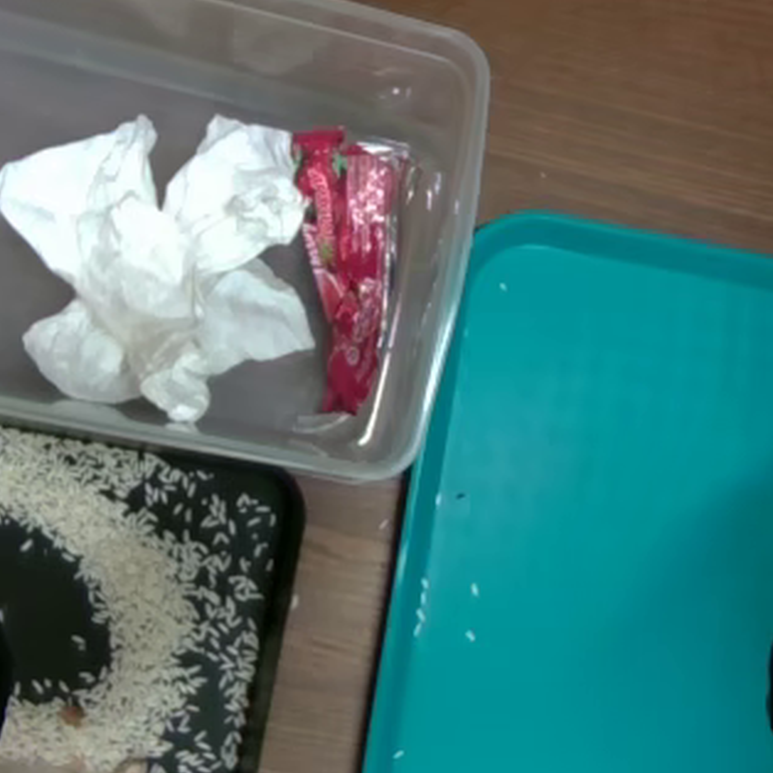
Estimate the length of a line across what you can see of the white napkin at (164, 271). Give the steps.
Real size ≈ 14.7 cm
Opposite edges: (133, 123), (195, 420)
Size in the image = √((195 − 133)² + (420 − 123)²) = 303 px
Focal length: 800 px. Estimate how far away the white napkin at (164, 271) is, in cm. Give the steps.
Depth = focal length × real size / size in the image = 800 × 14.7 / 303 = 38.8 cm
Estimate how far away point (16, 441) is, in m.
0.383
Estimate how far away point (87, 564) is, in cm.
38.1
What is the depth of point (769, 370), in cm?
43.3
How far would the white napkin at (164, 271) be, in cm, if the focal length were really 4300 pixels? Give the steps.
Depth = focal length × real size / size in the image = 4300 × 14.7 / 303 = 208.6 cm
